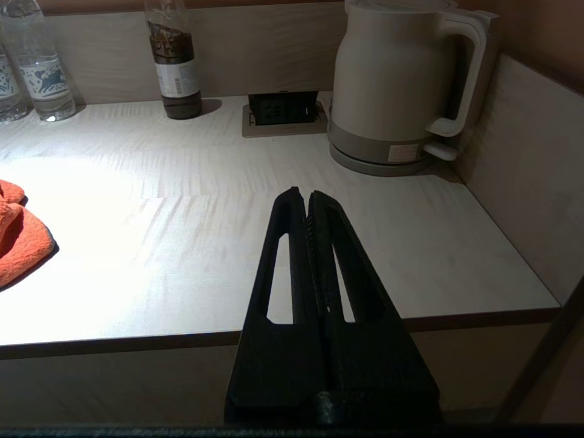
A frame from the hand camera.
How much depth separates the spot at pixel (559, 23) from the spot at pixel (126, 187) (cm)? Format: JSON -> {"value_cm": 15.0}
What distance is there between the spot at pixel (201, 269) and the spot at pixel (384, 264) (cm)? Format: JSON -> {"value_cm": 17.7}
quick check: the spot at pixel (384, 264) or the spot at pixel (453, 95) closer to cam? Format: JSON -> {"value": "spot at pixel (384, 264)"}
